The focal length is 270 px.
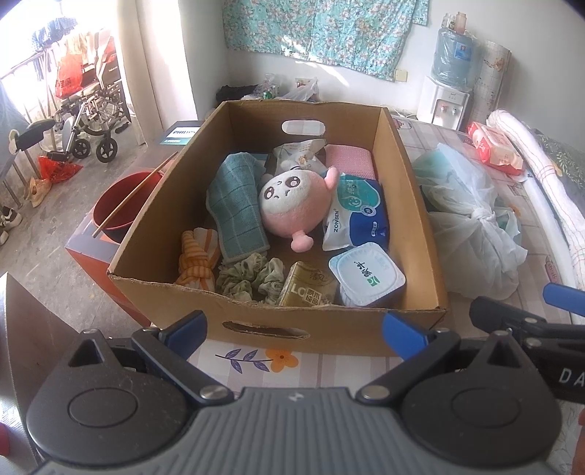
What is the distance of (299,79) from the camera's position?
172.8 centimetres

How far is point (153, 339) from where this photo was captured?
84 mm

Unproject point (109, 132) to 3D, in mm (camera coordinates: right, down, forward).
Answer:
(-1187, -754, 1328)

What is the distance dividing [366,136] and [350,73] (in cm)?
160.1

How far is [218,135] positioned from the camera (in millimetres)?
420

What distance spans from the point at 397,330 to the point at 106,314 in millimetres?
1048

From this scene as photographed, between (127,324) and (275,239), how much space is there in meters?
0.76

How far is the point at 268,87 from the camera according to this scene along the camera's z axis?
1684 millimetres

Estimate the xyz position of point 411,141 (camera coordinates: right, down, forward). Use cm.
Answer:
(27.9, -26.3, 57.8)

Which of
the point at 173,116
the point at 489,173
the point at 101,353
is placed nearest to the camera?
the point at 101,353

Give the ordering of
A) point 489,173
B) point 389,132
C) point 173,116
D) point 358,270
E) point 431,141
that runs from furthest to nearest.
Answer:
point 173,116, point 431,141, point 489,173, point 389,132, point 358,270

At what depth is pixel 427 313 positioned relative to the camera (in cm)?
18.8

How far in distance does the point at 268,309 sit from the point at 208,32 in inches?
74.13

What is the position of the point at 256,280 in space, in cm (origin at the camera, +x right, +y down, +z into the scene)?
(-4.4, 3.3, 29.9)

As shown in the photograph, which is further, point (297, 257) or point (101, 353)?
point (297, 257)

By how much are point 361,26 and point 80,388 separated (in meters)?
2.06

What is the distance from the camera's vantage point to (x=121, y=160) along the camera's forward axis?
1410 mm

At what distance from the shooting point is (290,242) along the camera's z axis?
35.8 centimetres

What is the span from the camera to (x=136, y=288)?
8.25 inches

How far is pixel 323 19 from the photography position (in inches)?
52.42

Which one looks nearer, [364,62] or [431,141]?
[431,141]

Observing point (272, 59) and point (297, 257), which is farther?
point (272, 59)

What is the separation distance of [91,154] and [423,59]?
250.0cm
